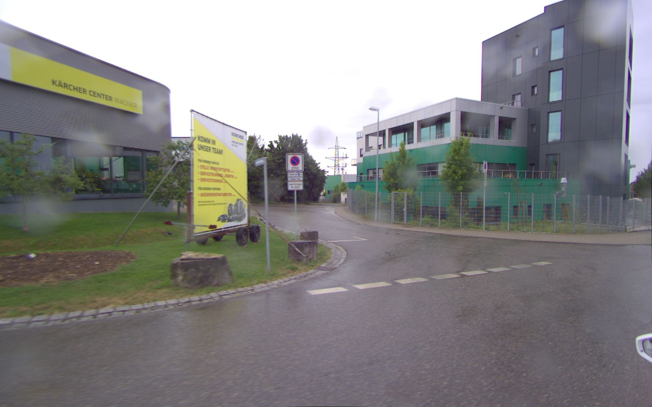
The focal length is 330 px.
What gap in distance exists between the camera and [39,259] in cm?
740

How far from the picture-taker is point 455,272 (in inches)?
298

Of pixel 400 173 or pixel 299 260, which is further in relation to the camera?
pixel 400 173

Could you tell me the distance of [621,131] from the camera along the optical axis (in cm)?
3616

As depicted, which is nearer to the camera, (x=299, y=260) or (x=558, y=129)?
(x=299, y=260)

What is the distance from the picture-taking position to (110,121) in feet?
65.5

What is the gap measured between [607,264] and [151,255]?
12.0 meters

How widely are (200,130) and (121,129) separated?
13786 mm

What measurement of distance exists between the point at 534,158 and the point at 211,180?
1465 inches

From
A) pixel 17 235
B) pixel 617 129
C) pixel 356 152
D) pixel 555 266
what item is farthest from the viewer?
pixel 356 152

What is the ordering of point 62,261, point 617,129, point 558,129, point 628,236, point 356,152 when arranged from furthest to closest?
1. point 356,152
2. point 558,129
3. point 617,129
4. point 628,236
5. point 62,261

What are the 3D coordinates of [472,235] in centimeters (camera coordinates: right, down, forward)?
(693, 135, 1613)

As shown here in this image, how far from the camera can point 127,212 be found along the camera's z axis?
1932cm

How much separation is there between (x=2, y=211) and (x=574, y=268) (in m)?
21.6

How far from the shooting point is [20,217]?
43.6 feet

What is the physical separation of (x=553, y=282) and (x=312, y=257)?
18.1 feet

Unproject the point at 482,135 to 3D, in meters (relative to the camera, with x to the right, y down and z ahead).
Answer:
(15.92, -7.03, 34.68)

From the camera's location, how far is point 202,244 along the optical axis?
35.8ft

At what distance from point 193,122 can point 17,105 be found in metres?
11.7

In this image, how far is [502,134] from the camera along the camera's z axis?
36956mm

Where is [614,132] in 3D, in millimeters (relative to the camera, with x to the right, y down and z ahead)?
(26436, -6513, 30914)

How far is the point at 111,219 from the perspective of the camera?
1569 cm

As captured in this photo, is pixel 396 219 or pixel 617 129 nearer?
pixel 396 219
